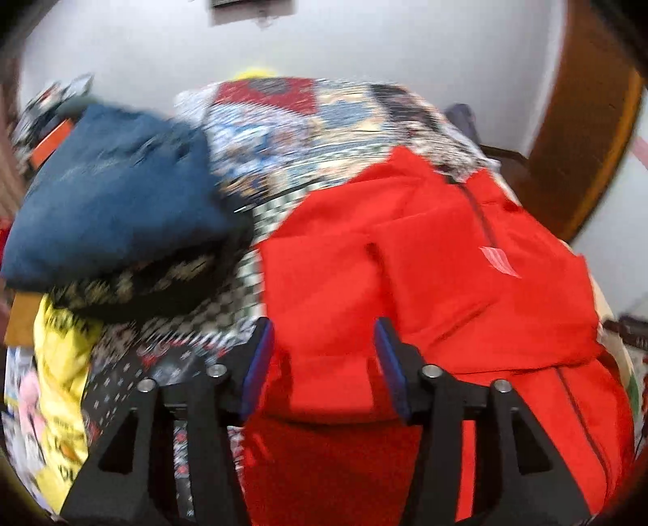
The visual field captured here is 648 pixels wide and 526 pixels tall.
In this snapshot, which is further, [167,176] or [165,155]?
[165,155]

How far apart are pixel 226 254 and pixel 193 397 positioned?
0.641ft

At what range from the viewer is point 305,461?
116mm

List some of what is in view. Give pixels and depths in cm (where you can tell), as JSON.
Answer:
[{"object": "large red zip jacket", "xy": [425, 275], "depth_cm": 19.3}, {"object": "folded blue garment", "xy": [113, 202]}, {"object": "patterned bedspread", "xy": [307, 121], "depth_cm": 46.2}, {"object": "yellow cloth", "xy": [60, 364]}]

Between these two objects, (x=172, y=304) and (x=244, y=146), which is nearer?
(x=172, y=304)

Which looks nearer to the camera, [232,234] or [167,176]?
[167,176]

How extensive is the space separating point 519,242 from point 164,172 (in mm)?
411

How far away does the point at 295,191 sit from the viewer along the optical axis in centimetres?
31.6

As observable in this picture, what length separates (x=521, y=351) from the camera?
6.07 inches

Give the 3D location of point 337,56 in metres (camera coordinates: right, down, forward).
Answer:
(0.071, -1.036, 0.933)

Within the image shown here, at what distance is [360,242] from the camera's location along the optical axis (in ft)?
0.742

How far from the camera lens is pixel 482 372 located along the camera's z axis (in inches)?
5.65

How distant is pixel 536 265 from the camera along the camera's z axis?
9.25 inches

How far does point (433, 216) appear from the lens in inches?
8.81

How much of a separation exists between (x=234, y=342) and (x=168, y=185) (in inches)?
6.29

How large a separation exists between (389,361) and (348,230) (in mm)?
167

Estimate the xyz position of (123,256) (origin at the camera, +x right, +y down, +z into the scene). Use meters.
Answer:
(-0.130, -0.003, 0.122)

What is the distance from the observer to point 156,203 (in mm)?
130
